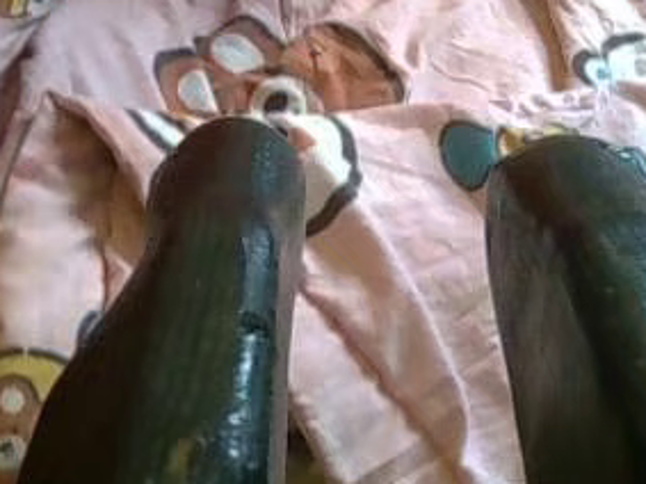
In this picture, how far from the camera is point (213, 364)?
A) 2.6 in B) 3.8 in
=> A)
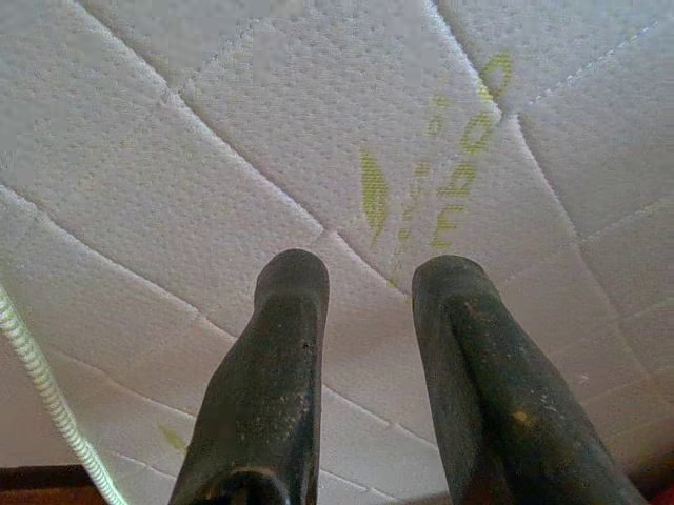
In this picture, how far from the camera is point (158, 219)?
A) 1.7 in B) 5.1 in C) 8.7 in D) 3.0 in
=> C)
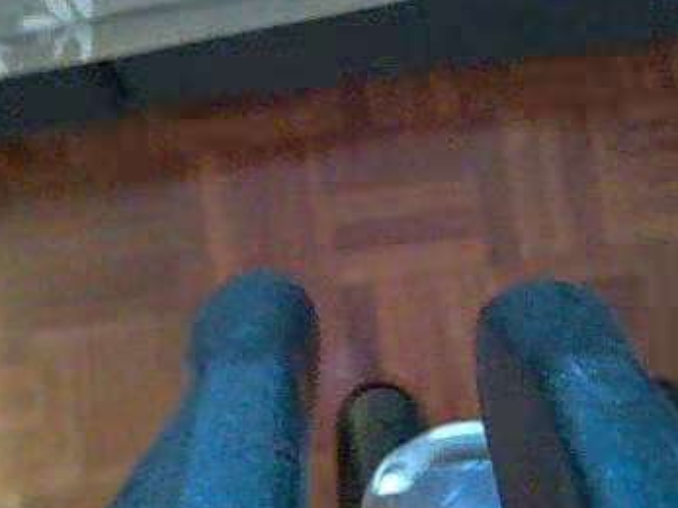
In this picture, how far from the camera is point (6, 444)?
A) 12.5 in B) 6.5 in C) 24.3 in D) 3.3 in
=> C)
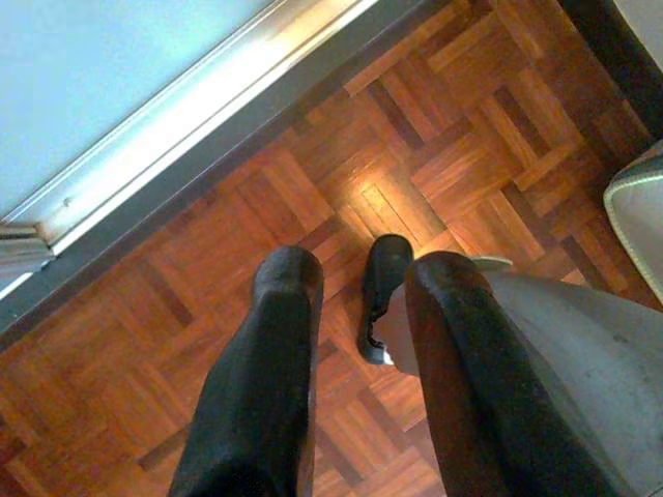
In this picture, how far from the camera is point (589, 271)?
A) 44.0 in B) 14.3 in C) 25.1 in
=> C)
